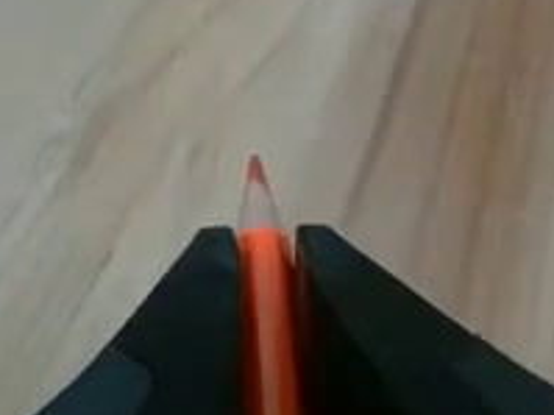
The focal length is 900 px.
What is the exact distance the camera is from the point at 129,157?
15.7 centimetres

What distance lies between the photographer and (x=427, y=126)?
16.9 cm

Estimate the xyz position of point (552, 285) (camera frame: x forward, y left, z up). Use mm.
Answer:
(149, -43, -12)

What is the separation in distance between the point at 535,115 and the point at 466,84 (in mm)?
14

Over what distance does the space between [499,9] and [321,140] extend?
0.057 metres

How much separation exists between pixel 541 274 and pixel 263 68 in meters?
0.063

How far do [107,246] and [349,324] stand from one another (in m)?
0.073

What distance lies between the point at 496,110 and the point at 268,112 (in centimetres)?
4.3

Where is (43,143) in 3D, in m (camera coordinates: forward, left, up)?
(0.157, 0.042, 0.011)

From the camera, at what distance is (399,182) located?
0.524ft

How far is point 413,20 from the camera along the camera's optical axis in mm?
188

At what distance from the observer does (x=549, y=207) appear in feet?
0.525

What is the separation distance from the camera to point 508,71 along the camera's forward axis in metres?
0.181

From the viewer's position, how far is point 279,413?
0.089 metres

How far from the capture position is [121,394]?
2.62 inches

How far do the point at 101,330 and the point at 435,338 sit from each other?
6.9 centimetres

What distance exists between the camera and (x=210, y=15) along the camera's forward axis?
18.3cm

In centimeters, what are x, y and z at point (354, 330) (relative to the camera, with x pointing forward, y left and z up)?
(8.0, -0.6, -1.0)
